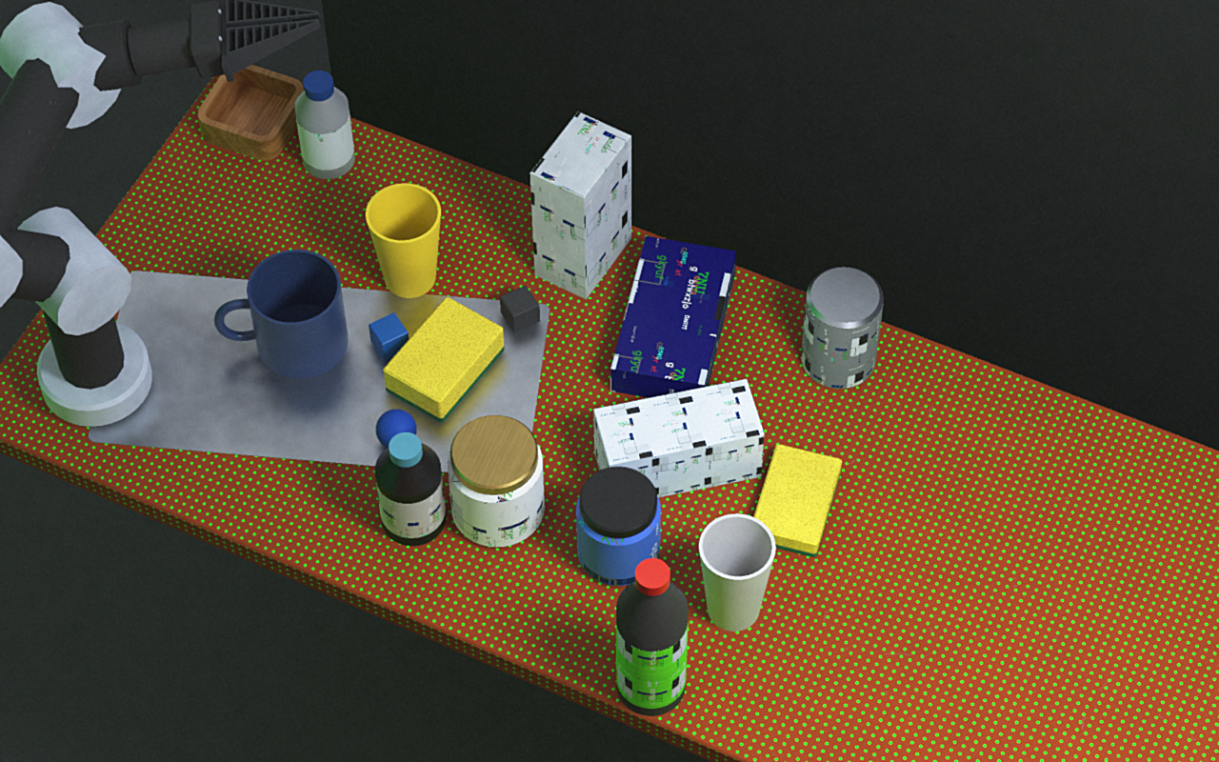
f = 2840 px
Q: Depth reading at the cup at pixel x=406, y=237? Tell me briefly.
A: About 287 cm.
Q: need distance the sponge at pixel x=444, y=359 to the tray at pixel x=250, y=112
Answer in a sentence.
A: It's about 41 cm.
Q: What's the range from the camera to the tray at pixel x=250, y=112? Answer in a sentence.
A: It's roughly 300 cm from the lens.
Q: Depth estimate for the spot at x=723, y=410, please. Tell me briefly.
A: Roughly 269 cm from the viewpoint.
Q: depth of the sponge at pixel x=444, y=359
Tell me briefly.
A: Roughly 277 cm.
